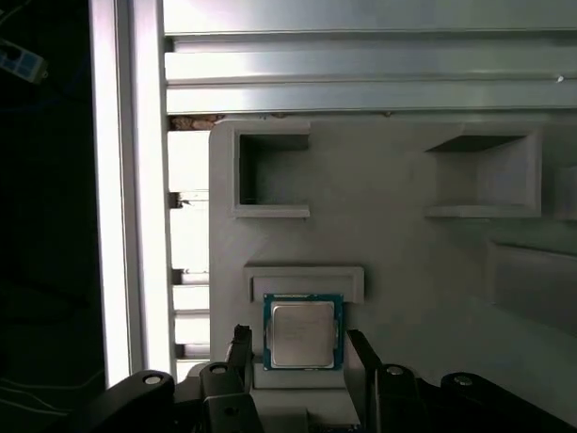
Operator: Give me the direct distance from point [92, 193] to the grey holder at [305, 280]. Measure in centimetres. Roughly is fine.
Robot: I get 100 cm.
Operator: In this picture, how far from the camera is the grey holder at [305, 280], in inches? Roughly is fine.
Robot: 7 in or so.
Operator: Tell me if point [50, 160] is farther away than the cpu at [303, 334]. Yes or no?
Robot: yes
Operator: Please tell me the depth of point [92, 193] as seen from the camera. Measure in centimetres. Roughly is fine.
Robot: 101 cm, roughly.
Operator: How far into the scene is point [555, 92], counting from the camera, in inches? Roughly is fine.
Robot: The depth is 8 in.
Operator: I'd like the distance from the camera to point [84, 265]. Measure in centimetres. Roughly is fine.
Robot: Depth: 101 cm.
